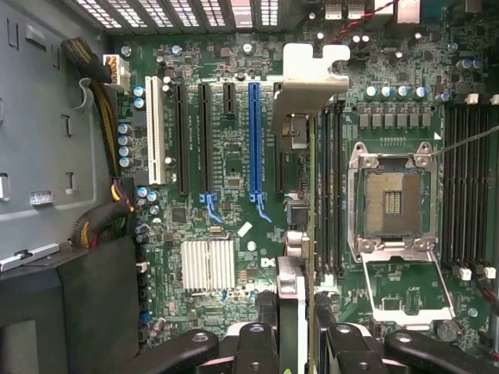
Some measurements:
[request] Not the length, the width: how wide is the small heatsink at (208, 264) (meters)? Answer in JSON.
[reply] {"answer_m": 0.04}
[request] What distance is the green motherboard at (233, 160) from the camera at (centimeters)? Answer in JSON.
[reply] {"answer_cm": 29}
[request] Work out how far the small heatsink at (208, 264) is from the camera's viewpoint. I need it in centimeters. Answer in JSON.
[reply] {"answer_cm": 29}
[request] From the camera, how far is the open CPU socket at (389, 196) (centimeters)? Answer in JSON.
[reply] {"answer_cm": 29}
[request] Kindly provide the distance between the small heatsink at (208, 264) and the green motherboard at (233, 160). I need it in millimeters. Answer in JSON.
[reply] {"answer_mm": 91}
